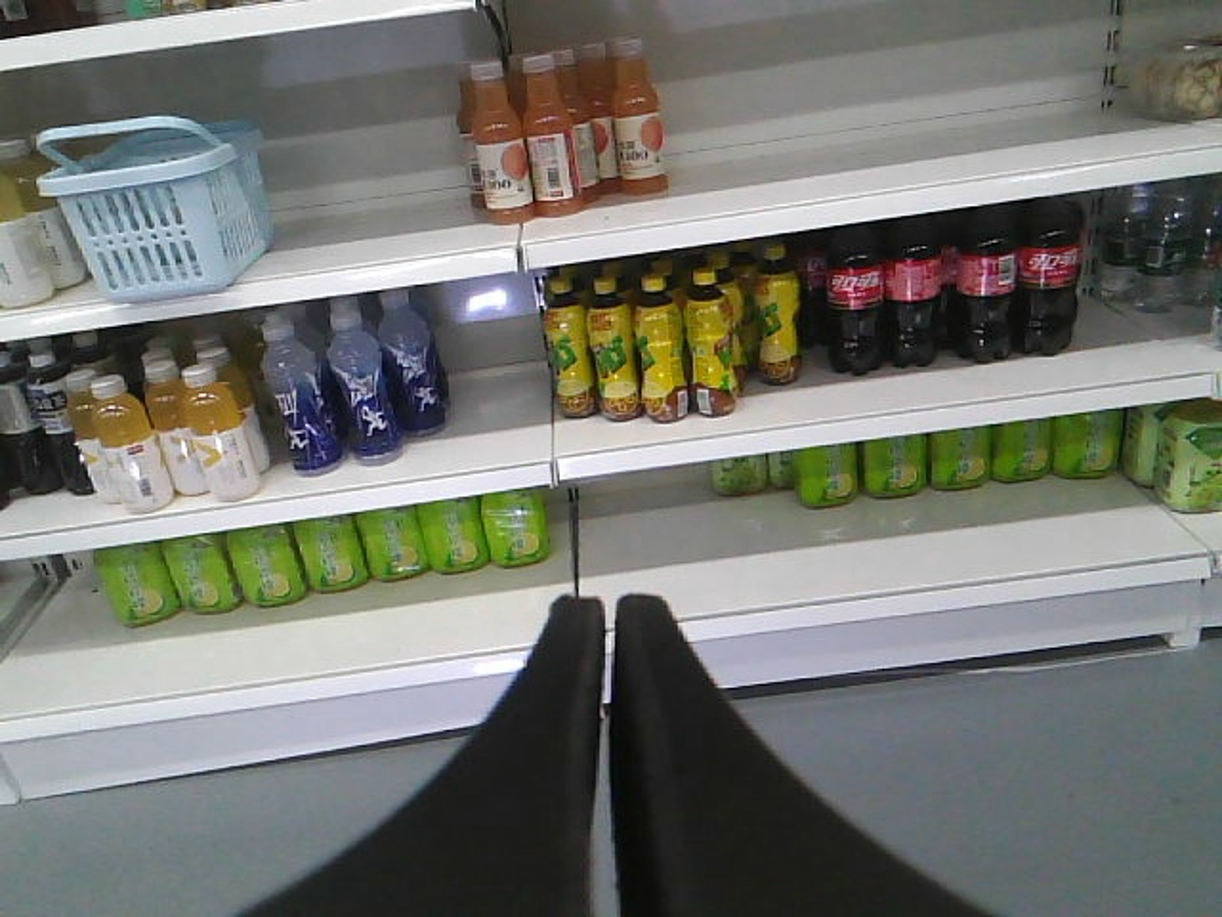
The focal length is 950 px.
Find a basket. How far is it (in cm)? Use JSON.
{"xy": [163, 224], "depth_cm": 107.4}
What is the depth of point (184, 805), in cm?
135.1
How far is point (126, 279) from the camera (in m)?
1.10
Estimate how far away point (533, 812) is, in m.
0.07
